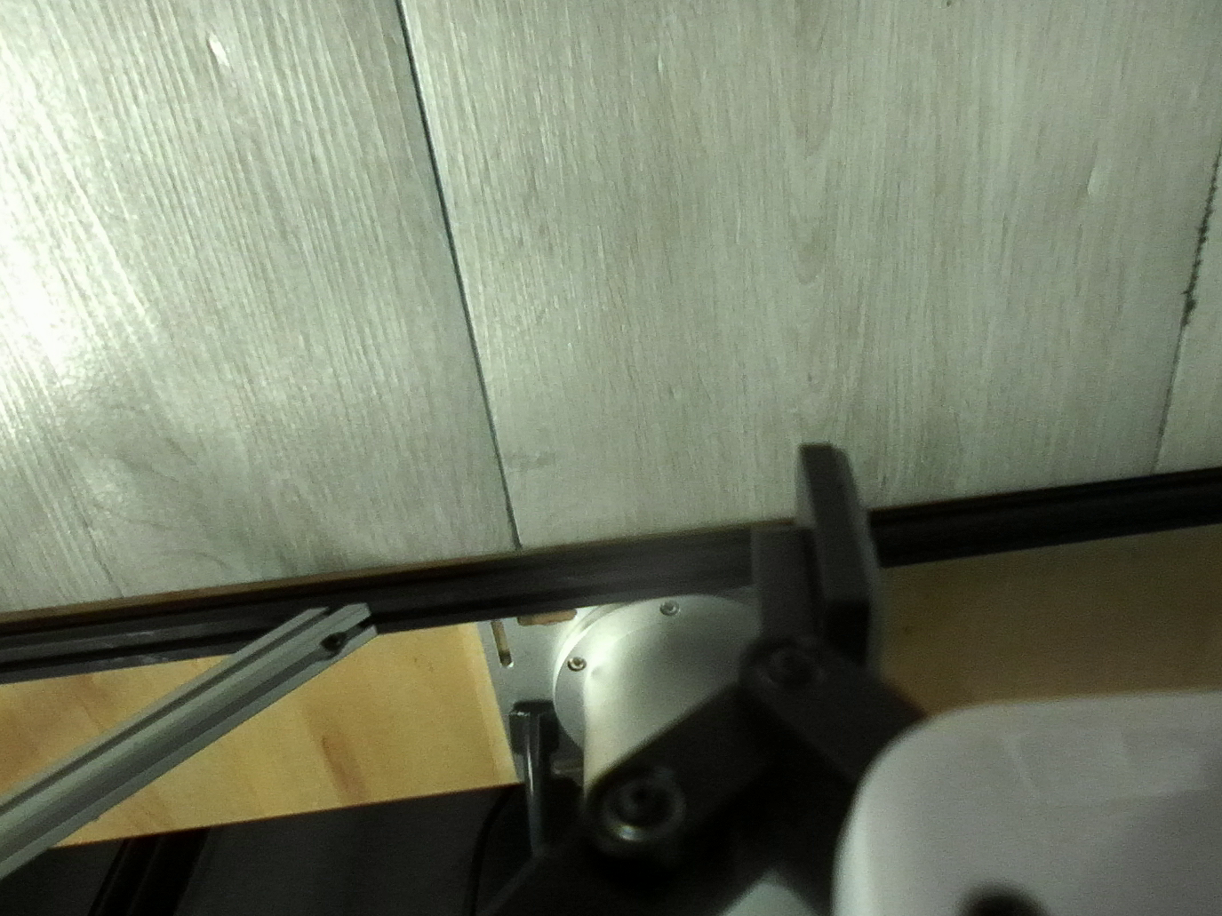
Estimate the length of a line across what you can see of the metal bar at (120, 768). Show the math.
Real size ≈ 2.5 cm
Opposite edges: (100, 737), (135, 791)
Apparent size = sqrt((135 - 100)^2 + (791 - 737)^2) = 64 px
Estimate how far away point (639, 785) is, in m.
0.099
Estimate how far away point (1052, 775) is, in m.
0.077
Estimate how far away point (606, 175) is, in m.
0.357
